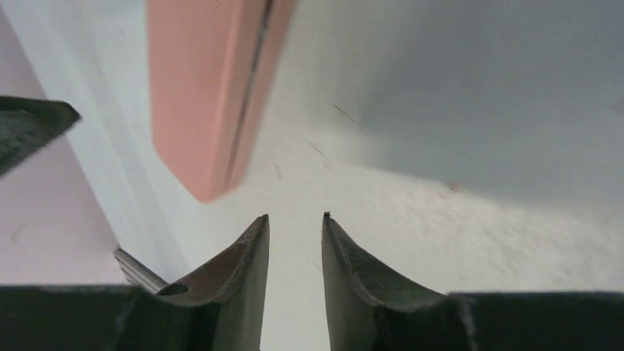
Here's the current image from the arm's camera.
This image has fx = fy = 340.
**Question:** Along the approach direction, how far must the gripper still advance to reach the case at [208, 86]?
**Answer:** 6.1 centimetres

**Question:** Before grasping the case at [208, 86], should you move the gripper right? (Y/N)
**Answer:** N

